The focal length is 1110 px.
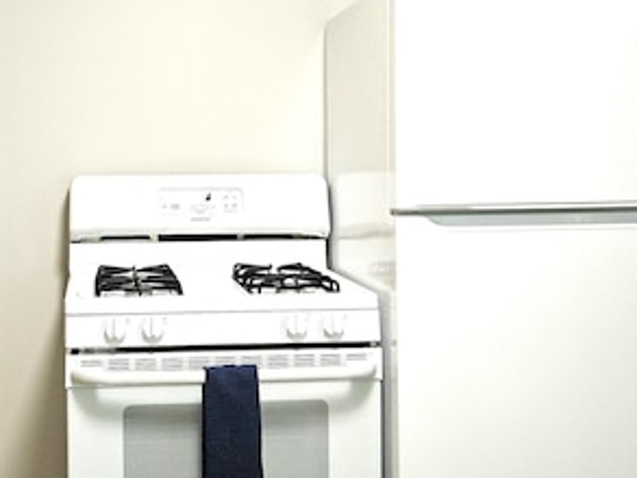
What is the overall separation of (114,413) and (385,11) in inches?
43.1

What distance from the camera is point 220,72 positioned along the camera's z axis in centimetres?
319

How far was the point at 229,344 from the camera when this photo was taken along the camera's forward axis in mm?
2492

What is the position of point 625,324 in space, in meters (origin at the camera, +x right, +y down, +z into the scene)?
(0.68, 0.19, 2.59)

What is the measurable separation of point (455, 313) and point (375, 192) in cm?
36

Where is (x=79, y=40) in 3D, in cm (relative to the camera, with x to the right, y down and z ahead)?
(-68, -57, 309)

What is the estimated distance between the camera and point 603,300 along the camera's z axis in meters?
2.57

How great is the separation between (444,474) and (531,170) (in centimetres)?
70

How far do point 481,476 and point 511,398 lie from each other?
0.19 metres

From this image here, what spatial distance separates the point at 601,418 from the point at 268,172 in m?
1.16

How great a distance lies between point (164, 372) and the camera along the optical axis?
96.5 inches

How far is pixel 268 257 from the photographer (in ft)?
10.1

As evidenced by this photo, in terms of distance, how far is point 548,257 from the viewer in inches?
100

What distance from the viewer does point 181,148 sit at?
3183 mm

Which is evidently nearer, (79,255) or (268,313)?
(268,313)

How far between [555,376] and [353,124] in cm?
81

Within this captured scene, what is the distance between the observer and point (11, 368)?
10.2 feet

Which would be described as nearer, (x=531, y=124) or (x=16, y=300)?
(x=531, y=124)

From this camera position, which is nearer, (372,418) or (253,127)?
(372,418)

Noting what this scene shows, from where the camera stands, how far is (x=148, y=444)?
2478 mm

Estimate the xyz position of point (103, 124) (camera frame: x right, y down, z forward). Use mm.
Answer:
(-615, -327, 3126)
